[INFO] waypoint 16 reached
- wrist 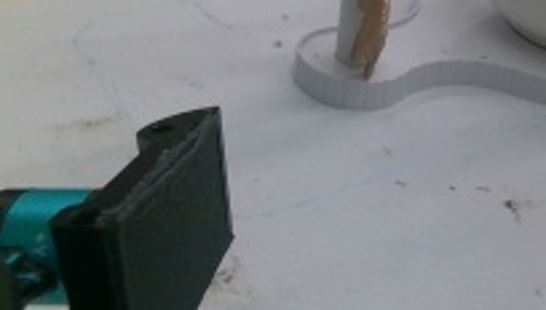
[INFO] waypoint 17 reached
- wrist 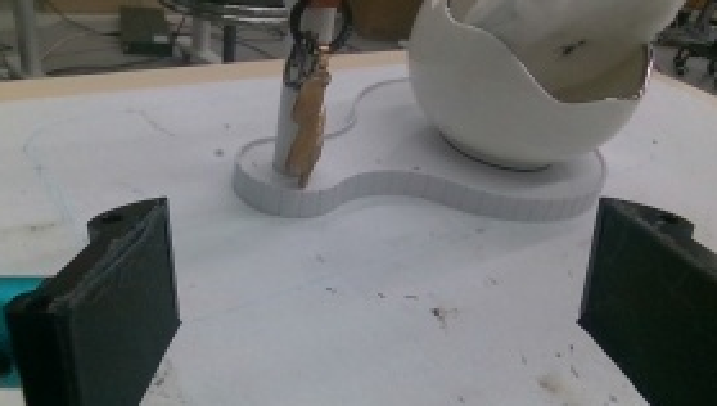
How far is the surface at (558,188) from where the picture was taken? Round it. 33 cm
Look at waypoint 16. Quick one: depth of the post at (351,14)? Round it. 27 cm
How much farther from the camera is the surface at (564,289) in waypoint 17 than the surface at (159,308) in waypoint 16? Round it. 19 cm
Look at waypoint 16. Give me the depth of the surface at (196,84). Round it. 29 cm
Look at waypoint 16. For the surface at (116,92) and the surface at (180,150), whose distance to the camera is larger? the surface at (116,92)
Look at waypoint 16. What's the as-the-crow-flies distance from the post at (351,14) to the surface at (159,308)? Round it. 21 cm
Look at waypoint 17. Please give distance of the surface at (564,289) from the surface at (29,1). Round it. 175 cm
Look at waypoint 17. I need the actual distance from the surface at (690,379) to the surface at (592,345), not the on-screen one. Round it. 17 cm
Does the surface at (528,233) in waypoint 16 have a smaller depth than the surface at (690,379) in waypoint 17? no
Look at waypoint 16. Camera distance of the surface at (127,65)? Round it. 30 cm
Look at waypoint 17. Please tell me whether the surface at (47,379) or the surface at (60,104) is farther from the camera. the surface at (60,104)
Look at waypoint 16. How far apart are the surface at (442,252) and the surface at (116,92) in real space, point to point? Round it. 16 cm
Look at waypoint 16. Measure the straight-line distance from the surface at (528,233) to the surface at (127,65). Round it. 20 cm
